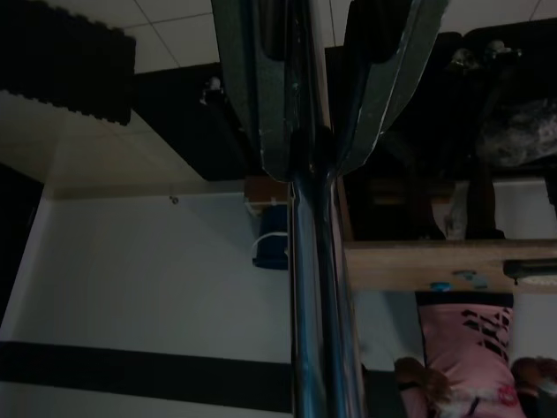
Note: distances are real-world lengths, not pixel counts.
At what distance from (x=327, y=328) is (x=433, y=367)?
48.10 inches

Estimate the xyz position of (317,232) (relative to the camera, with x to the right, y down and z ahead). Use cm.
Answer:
(1.0, 0.6, 9.1)

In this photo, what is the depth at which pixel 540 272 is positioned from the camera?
0.709 meters

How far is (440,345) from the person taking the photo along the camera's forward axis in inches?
43.22

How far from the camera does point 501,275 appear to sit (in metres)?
0.862

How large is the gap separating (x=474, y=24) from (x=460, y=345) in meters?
0.908

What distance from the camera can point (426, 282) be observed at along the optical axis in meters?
0.998

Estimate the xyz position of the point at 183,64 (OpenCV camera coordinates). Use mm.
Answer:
(-290, -441, 1073)

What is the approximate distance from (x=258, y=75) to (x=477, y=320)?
1.237m

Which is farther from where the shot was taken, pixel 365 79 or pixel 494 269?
pixel 494 269

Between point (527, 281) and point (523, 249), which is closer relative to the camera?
point (523, 249)

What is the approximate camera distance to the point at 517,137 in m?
1.148

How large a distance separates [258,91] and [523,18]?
1.118m

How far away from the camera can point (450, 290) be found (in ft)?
3.565

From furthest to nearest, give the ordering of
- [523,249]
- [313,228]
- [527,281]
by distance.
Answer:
[527,281]
[523,249]
[313,228]

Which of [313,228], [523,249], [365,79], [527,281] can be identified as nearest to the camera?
[365,79]

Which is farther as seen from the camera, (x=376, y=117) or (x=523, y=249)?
(x=523, y=249)

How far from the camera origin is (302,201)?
3.72 inches

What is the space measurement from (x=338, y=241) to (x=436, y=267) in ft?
2.761

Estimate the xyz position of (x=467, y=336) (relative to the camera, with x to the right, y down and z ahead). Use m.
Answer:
(0.580, 0.391, 1.060)

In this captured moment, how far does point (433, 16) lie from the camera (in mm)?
63

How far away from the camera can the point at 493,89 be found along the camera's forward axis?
991 millimetres

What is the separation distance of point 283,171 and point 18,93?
1489 mm
